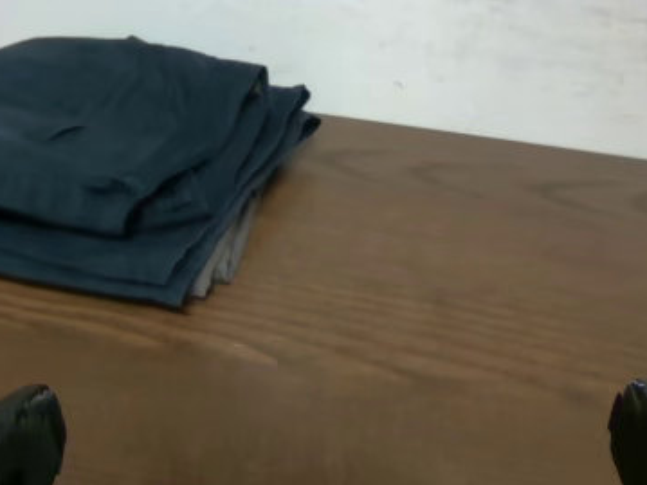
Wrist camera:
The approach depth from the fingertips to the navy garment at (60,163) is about 26.1 centimeters.
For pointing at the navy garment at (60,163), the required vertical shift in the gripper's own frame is down.
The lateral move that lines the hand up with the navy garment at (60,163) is 17.1 centimeters left.
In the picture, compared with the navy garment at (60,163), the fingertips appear lower.
